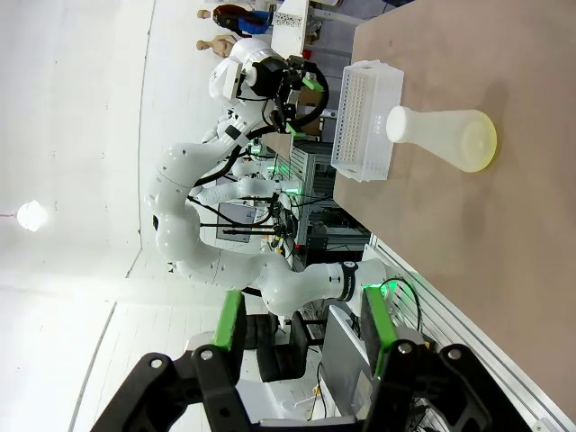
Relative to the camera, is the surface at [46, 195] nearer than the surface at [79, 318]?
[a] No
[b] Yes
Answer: a
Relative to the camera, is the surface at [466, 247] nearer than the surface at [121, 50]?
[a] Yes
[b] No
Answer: a
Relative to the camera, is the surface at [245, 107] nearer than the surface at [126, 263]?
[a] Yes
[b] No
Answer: a
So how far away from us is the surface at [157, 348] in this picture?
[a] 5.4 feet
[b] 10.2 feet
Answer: b
